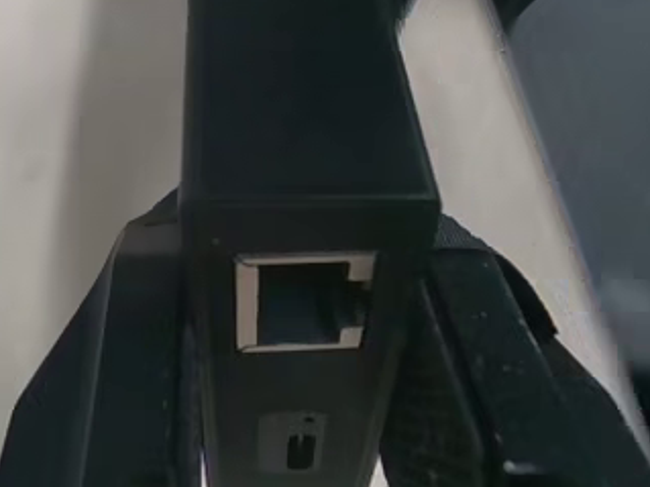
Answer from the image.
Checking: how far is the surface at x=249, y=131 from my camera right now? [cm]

7 cm.

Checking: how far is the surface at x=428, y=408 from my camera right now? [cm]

7 cm.

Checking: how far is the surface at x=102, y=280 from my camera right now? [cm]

8 cm.

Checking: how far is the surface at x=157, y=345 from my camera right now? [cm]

7 cm.

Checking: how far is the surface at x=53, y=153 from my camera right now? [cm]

22 cm.

